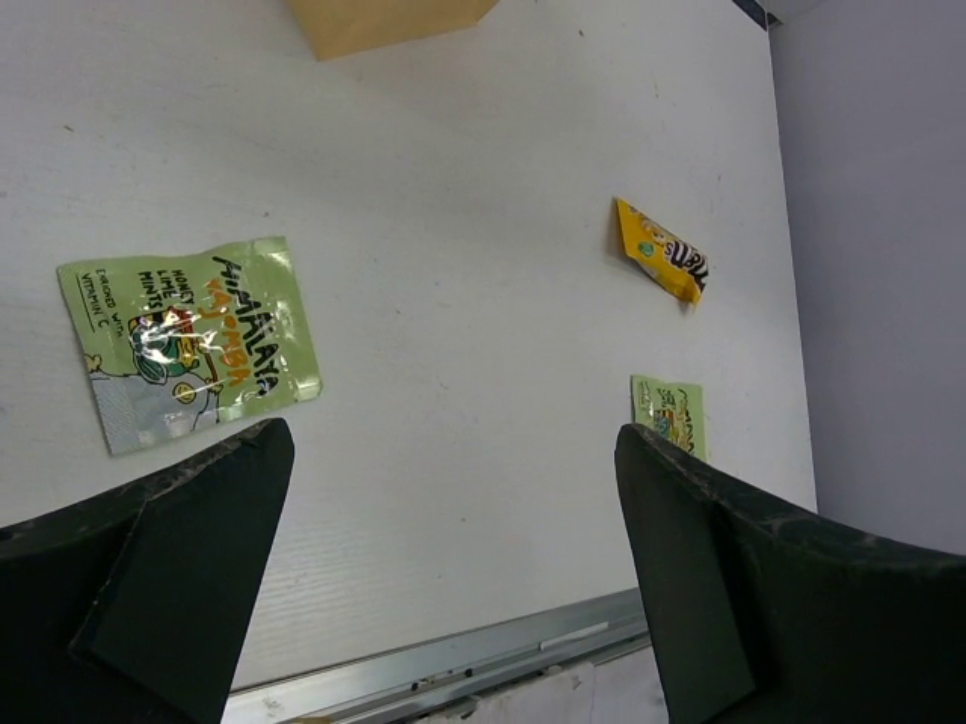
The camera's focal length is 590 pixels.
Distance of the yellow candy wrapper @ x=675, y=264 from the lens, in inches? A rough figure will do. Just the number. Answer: 21
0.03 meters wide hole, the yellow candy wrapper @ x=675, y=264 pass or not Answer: No
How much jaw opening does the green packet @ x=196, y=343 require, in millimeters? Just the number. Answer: 106
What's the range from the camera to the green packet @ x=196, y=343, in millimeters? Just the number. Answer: 288
